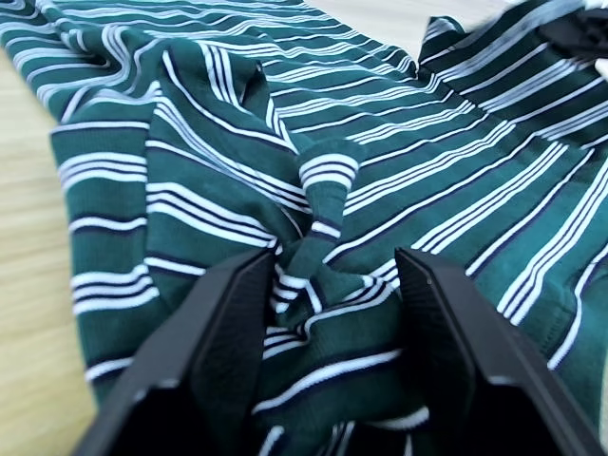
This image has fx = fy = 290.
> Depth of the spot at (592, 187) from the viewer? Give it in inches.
7.3
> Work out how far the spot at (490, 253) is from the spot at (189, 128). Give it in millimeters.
140
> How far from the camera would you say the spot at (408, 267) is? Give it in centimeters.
8.5
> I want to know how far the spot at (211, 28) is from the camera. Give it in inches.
8.3
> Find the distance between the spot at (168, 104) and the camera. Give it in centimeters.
12.0
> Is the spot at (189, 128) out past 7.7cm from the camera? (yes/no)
yes
